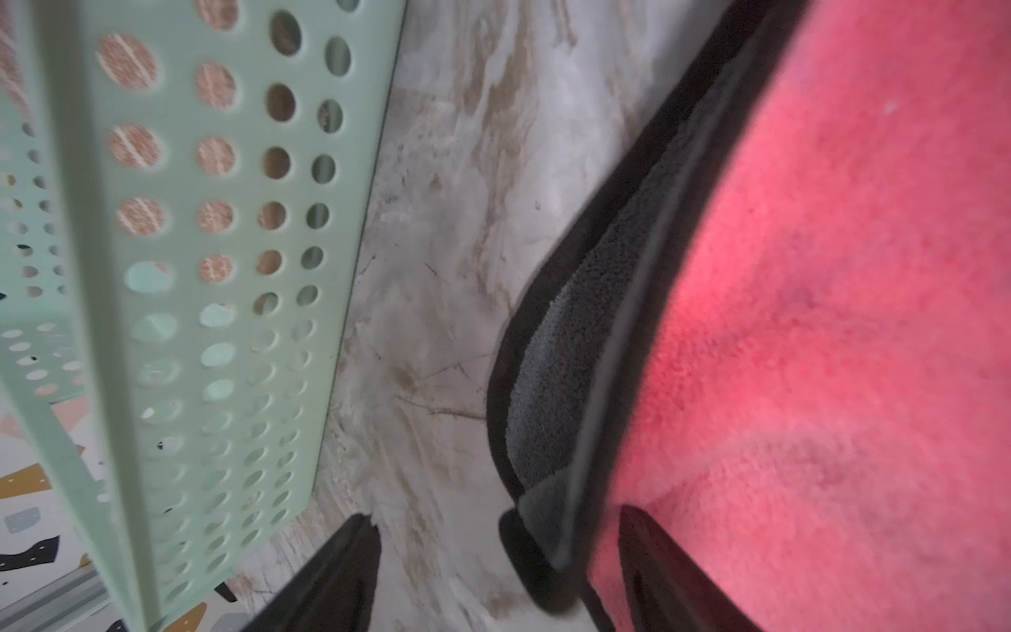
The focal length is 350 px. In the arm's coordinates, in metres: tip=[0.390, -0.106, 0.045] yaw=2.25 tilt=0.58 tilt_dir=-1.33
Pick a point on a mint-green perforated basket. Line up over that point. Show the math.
Mint-green perforated basket: pixel (219, 383)
Where the gripper would land: (546, 462)
Error right in the picture ≈ -0.089 m
Error up in the picture ≈ 0.028 m
Picture right, in the arm's axes = (cos(yaw), sin(yaw)) = (cos(2.25), sin(2.25)) = (-0.628, 0.778)
Picture up, in the arm's axes = (-sin(yaw), cos(yaw)) = (-0.778, -0.628)
Move = error right × picture right + error up × picture up = -0.089 × (-0.628, 0.778) + 0.028 × (-0.778, -0.628) = (0.034, -0.087) m
Target = tip + move = (0.390, -0.106) + (0.034, -0.087) = (0.424, -0.193) m
Distance to move = √(0.034² + (-0.087)²) = 0.093 m
Already lined up (within 0.02 m)? 0.093 ≥ 0.02, so no
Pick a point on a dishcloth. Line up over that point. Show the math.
Dishcloth: pixel (847, 273)
Where the gripper would land: (546, 462)
Error right in the picture ≈ 0.066 m
Error up in the picture ≈ 0.064 m
Picture right, in the arm's axes = (cos(yaw), sin(yaw)) = (cos(2.25), sin(2.25)) = (-0.628, 0.778)
Picture up, in the arm's axes = (-sin(yaw), cos(yaw)) = (-0.778, -0.628)
Move = error right × picture right + error up × picture up = 0.066 × (-0.628, 0.778) + 0.064 × (-0.778, -0.628) = (-0.091, 0.011) m
Target = tip + move = (0.390, -0.106) + (-0.091, 0.011) = (0.299, -0.095) m
Distance to move = √((-0.091)² + 0.011²) = 0.092 m
Already lined up (within 0.02 m)? 0.092 ≥ 0.02, so no
